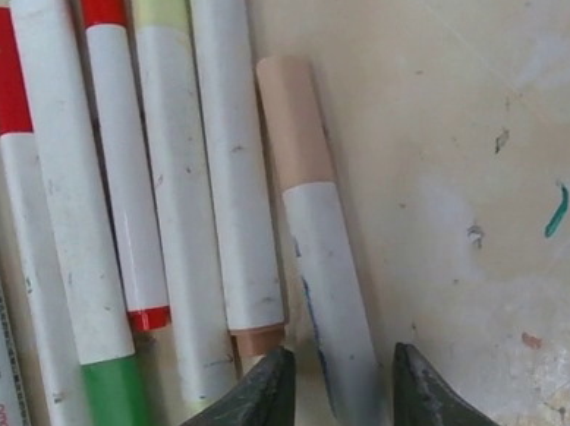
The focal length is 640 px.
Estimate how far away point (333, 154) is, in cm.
15.2
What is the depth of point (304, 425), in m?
0.15
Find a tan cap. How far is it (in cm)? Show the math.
Pixel: (285, 71)
Edges: (278, 56), (307, 182)
Size in the image = √((307 − 278)² + (182 − 56)²) = 129 px
Real size ≈ 3.1 cm
Depth = focal length × real size / size in the image = 640 × 3.1 / 129 = 15.4 cm
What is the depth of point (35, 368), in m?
0.16
